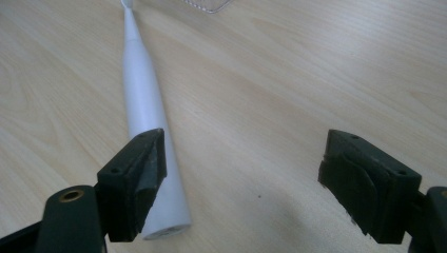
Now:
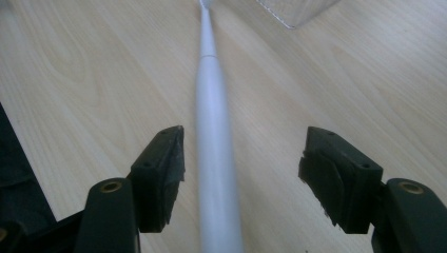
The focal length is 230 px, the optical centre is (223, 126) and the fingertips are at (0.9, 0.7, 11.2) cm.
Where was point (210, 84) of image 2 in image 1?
[136, 64]
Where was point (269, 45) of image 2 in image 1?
[194, 29]
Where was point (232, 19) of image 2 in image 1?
[156, 15]
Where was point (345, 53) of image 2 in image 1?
[265, 21]
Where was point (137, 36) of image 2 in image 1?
[66, 45]
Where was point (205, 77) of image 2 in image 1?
[129, 60]
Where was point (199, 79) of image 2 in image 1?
[125, 63]
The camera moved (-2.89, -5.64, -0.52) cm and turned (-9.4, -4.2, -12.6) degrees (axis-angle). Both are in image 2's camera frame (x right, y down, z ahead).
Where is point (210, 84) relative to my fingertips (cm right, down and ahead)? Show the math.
Same point in image 1: (136, 64)
Lens distortion: small
Without the rotation = (136, 64) rotated by (9.4, 4.2, 12.6) degrees = (170, 7)
Disparity in y = 7 - 84 = -77 px
Pixels from centre = 7 - 126 = -119 px
Depth = (focal length * move down - pixels from centre * move ahead) / disparity = (230 * (-5.64) - (-119) * (-0.52)) / (-77) = (-1297.2 - 61.88) / (-77) = -1359.08 / (-77) = 17.7 cm
Right of the camera = (x - centre x) * depth / focal length = (210 - 223) * 17.7 / 230 = -1.0 cm
Down from the camera = (y - centre y) * depth / focal length = (84 - 126) * 17.7 / 230 = -3.2 cm
From the fingertips = (right, down, depth) - fingertips = (-1.0, -3.2, 17.7) - (0.9, 0.7, 11.2) = (-1.9, -3.9, 6.5) cm
Would the fingertips close on that exact spot? no
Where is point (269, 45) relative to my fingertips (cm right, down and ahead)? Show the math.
Same point in image 1: (194, 29)
Lens distortion: small
Without the rotation = (194, 29) rotated by (9.4, 4.2, 12.6) degrees = (237, -21)
Disparity in y = -21 - 45 = -66 px
Pixels from centre = -21 - 126 = -147 px
Depth = (focal length * move down - pixels from centre * move ahead) / disparity = (230 * (-5.64) - (-147) * (-0.52)) / (-66) = (-1297.2 - 76.44) / (-66) = -1373.64 / (-66) = 20.8 cm
Right of the camera = (x - centre x) * depth / focal length = (269 - 223) * 20.8 / 230 = 4.2 cm
Down from the camera = (y - centre y) * depth / focal length = (45 - 126) * 20.8 / 230 = -7.3 cm
From the fingertips = (right, down, depth) - fingertips = (4.2, -7.3, 20.8) - (0.9, 0.7, 11.2) = (3.3, -8.0, 9.6) cm
Would the fingertips close on that exact spot? no
